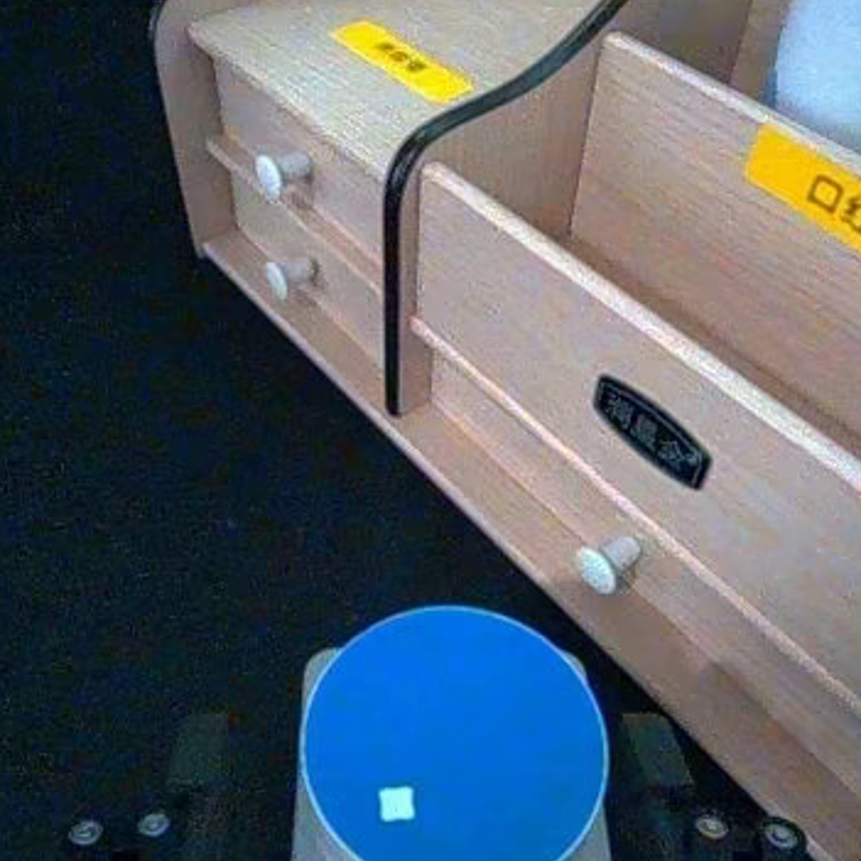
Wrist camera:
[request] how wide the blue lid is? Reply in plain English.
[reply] The width across the blue lid works out to 5.3 cm.
